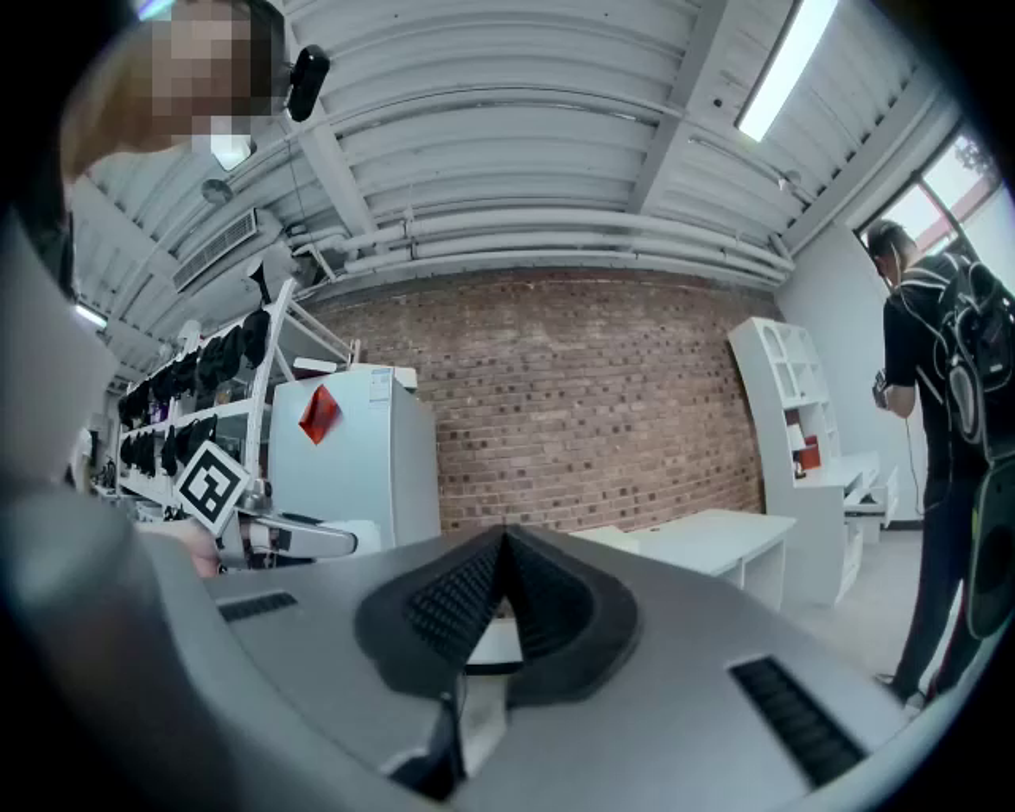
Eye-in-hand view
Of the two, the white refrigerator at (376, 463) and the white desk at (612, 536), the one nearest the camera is the white refrigerator.
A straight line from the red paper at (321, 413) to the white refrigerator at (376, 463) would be 26.6cm long.
